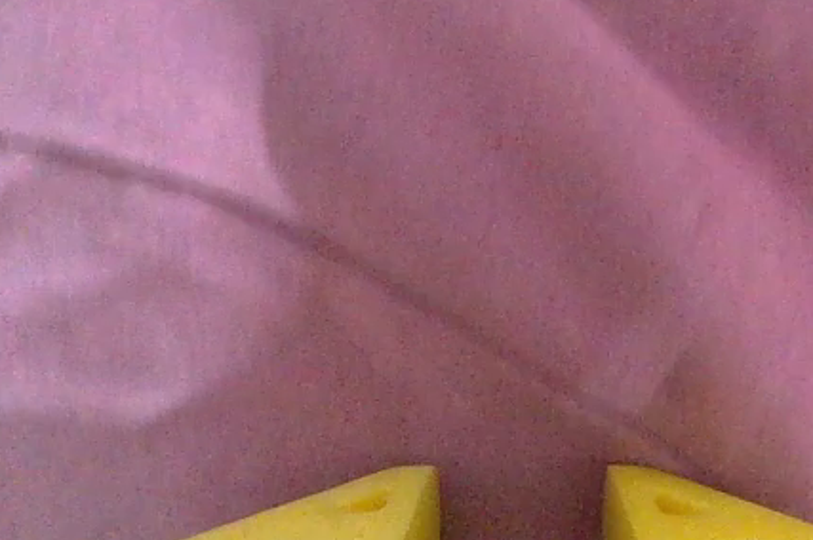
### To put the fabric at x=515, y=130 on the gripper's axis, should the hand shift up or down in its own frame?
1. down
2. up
2

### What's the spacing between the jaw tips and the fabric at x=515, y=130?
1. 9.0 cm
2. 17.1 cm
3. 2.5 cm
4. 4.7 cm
4

